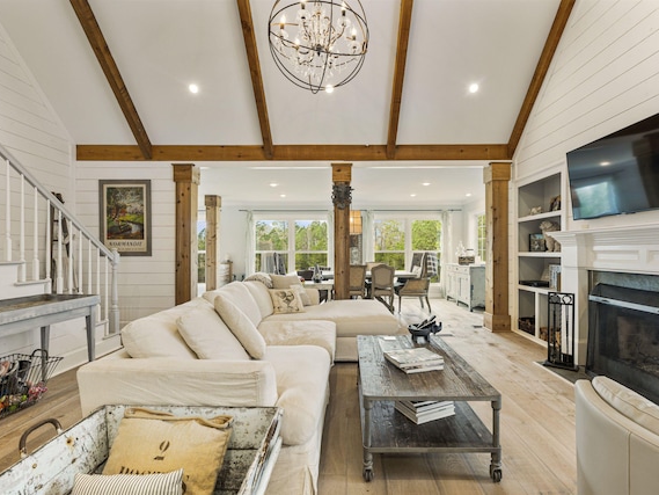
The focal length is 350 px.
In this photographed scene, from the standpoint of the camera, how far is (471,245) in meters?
8.12

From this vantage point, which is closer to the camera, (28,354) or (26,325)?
(26,325)

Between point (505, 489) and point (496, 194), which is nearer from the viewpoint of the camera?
point (505, 489)

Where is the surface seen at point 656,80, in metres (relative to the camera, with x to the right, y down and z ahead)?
(2.40, -1.23, 2.47)

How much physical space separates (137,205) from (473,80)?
4.59 m

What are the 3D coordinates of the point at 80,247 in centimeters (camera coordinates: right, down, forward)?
(-259, 0, 376)

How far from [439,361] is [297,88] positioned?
347 cm

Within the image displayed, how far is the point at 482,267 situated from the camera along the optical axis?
6.56 m

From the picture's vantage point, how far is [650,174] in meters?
2.37

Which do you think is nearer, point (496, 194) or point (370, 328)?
point (370, 328)

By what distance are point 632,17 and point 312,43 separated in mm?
2569

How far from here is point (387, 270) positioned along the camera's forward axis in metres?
5.78

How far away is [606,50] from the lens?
2986mm

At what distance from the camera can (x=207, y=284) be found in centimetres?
752

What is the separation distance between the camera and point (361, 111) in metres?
4.36

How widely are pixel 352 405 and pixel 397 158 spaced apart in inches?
132

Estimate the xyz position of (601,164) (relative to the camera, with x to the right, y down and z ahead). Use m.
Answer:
(2.28, -0.70, 2.84)

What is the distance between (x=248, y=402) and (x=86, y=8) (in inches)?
164

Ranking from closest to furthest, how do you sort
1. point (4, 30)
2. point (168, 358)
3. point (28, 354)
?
point (168, 358), point (28, 354), point (4, 30)

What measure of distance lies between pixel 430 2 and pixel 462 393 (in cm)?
357

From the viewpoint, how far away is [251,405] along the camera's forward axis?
150 cm

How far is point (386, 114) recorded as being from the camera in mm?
4375

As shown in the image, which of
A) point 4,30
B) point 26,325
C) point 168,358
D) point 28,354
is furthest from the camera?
point 4,30
